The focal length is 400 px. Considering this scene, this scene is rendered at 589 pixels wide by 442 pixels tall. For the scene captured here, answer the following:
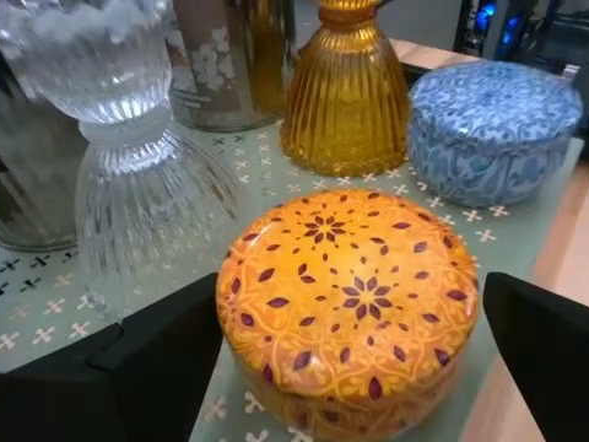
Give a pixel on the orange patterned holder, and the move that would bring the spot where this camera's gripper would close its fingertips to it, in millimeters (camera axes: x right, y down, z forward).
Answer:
(346, 301), offset (-7, -3, -24)

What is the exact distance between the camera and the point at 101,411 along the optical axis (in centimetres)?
5.7

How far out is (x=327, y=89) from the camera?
0.568 feet

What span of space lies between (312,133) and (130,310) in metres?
0.11

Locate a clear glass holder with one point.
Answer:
[129,160]

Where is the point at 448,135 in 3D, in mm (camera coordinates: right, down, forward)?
(54, -30, 136)

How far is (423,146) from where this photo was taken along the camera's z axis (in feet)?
0.50

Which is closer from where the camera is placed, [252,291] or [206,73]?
[252,291]

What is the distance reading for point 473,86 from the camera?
0.15 meters

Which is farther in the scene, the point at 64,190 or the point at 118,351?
the point at 64,190

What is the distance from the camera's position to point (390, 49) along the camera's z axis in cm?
17.3

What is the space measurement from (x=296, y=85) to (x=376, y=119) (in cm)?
4.1

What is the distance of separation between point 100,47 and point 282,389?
8.7 centimetres

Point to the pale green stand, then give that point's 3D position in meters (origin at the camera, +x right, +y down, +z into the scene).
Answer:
[514, 233], at (0.088, 0.005, 0.151)

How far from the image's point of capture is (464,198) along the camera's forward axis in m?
0.15

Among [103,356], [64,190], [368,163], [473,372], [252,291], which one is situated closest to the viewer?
[103,356]

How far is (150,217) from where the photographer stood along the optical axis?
0.12m

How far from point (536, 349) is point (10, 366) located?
5.91 inches

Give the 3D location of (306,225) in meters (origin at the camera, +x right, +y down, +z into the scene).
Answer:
(0.003, 0.001, 0.102)

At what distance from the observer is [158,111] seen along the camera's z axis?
0.372 ft
